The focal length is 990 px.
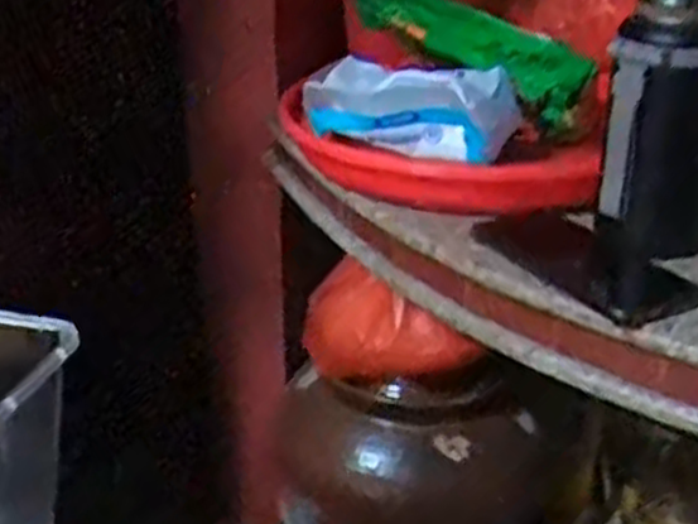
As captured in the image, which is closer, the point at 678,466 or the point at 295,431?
the point at 678,466

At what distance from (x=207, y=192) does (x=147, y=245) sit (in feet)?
0.403

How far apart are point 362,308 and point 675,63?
406mm

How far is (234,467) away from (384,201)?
595 mm

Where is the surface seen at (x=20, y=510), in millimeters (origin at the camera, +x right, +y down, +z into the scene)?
(-184, 139, 560)

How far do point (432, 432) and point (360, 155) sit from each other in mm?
340

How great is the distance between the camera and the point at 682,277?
2.218ft

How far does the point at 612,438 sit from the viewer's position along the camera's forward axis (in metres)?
1.135

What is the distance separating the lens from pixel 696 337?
24.24 inches

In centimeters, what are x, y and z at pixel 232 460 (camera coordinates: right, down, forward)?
(-14.8, 25.2, 126.8)

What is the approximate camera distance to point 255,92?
103.0cm

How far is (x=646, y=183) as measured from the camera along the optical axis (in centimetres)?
67.5

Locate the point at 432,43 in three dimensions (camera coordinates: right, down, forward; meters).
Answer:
(0.074, -0.193, 0.870)

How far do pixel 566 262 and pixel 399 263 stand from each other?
0.132 meters

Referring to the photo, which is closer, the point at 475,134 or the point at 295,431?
the point at 475,134

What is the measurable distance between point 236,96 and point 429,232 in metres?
0.378

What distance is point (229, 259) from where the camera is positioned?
1162mm

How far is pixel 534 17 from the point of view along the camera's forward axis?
997mm

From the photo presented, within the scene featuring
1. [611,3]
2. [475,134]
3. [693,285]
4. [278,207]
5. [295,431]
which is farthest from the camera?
[295,431]

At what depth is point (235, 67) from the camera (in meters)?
1.030

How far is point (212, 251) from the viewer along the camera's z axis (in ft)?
3.852

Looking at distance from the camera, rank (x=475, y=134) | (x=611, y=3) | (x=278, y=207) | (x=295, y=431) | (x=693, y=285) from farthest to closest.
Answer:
(x=295, y=431) → (x=278, y=207) → (x=611, y=3) → (x=475, y=134) → (x=693, y=285)

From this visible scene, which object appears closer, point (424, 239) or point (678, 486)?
point (424, 239)
